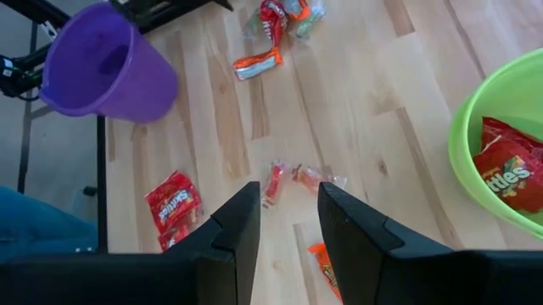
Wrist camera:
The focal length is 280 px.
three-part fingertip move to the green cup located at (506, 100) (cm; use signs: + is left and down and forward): (-22, -1, 17)
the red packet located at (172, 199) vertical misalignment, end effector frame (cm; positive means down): 16
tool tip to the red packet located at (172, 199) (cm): 35
